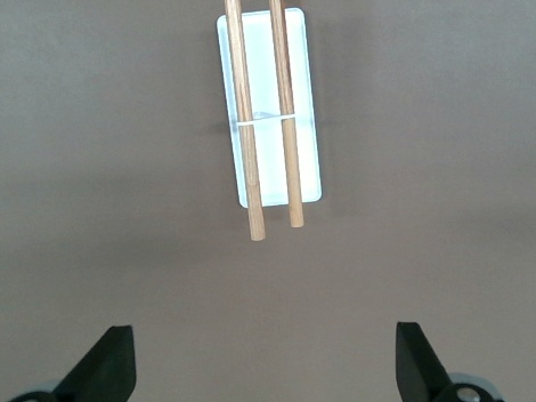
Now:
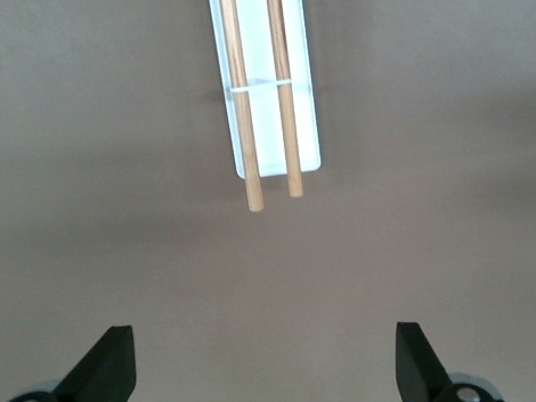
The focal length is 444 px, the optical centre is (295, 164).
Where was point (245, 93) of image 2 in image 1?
[250, 126]
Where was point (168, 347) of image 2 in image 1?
[165, 375]
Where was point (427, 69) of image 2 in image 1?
[425, 106]
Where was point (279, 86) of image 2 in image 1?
[283, 120]
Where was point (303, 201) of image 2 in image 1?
[304, 231]
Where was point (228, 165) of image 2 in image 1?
[231, 194]
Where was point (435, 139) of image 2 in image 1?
[433, 174]
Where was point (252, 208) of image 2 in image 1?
[254, 237]
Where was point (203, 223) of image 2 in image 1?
[205, 251]
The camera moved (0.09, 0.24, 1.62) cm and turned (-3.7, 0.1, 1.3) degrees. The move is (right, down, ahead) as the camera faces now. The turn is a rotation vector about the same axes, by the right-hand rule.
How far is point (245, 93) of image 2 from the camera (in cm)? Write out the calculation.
In image 1: (250, 126)
Lens distortion: small
Corrected for the turn = (250, 126) rotated by (3.7, -0.1, -1.3) degrees = (248, 98)
Shift in y = 98 − 93 = 5 px, too small to triangulate
Estimated depth ≈ 40.2 cm
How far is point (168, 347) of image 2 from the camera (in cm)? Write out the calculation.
In image 1: (165, 375)
Lens distortion: small
Corrected for the turn = (165, 375) rotated by (3.7, -0.1, -1.3) degrees = (172, 344)
Shift in x = 172 − 168 = 4 px, too small to triangulate
Estimated depth ≈ 61.3 cm
